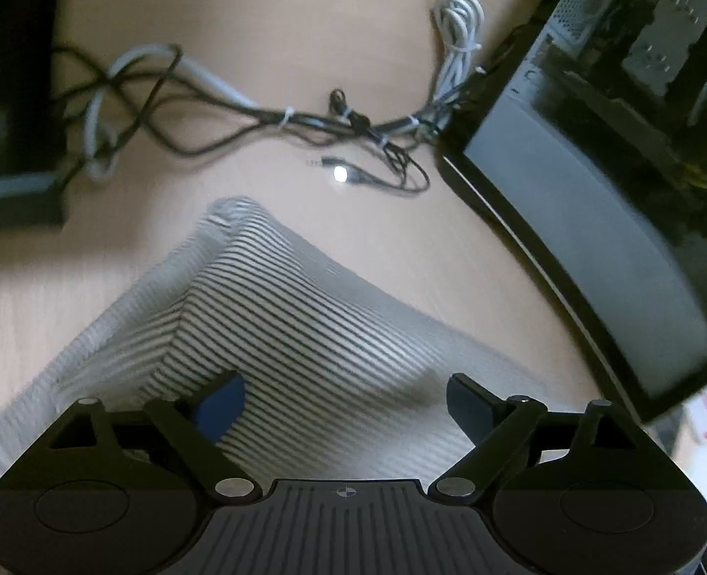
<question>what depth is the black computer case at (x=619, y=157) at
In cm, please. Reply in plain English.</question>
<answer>In this image, the depth of the black computer case at (x=619, y=157) is roughly 25.2 cm.</answer>
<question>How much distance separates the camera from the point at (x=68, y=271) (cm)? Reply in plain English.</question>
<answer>Measured from the camera, the point at (x=68, y=271) is 16.0 cm away.</answer>
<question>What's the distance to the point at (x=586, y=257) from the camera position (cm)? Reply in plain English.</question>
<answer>Looking through the camera, the point at (x=586, y=257) is about 28.7 cm away.</answer>
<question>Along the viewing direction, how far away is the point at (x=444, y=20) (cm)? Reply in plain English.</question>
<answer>The distance from the camera to the point at (x=444, y=20) is 30.3 cm.</answer>
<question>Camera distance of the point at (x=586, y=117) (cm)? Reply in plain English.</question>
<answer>The distance from the camera to the point at (x=586, y=117) is 27.2 cm.</answer>
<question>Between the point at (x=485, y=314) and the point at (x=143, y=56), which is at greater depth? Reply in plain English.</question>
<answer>As for the point at (x=485, y=314) and the point at (x=143, y=56), the farther away is the point at (x=485, y=314).</answer>
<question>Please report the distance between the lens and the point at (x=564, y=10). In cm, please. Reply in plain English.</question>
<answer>The point at (x=564, y=10) is at a depth of 24.0 cm.</answer>
